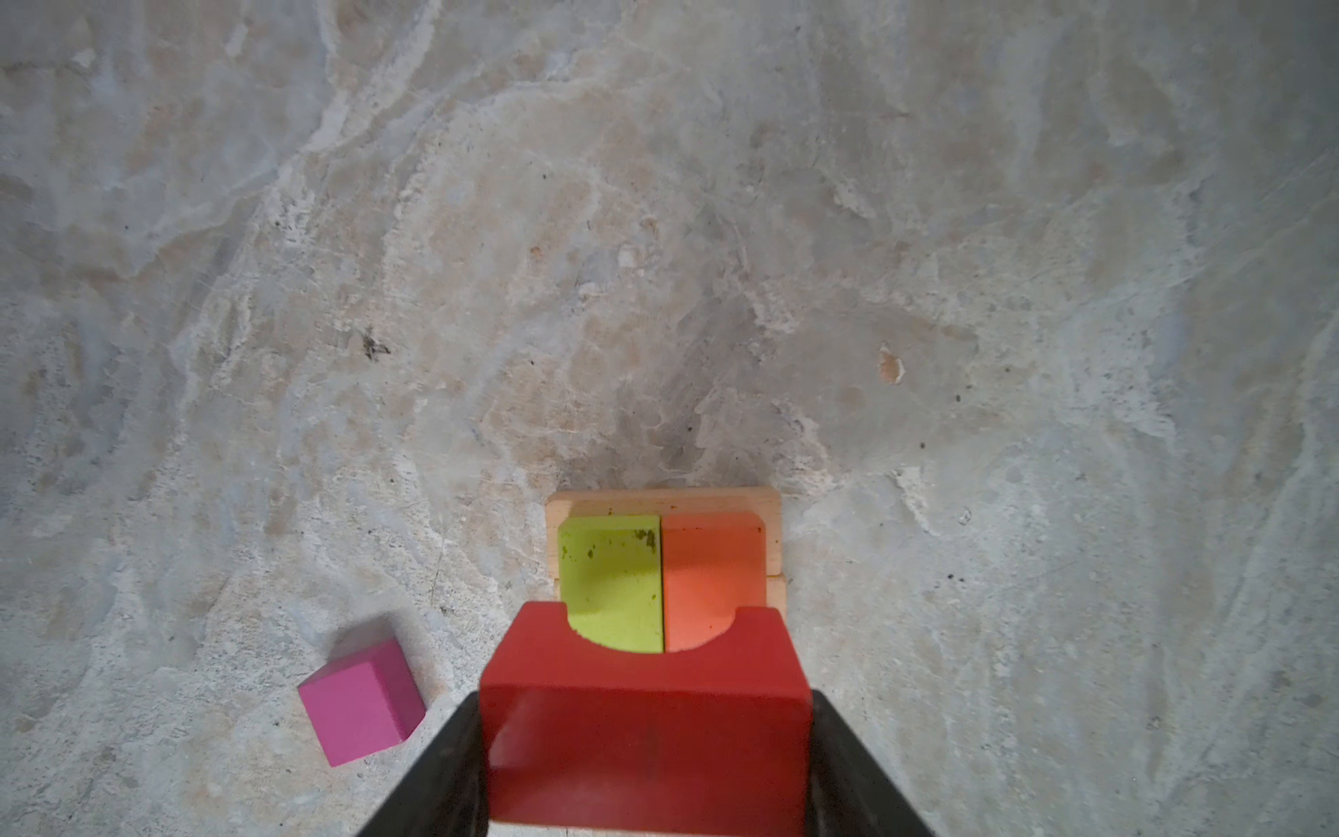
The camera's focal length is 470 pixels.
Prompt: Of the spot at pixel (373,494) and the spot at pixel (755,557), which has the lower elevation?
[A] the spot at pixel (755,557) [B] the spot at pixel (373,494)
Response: B

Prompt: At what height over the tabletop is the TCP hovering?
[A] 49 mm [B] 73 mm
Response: B

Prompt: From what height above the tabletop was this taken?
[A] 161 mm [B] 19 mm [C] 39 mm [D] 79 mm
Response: A

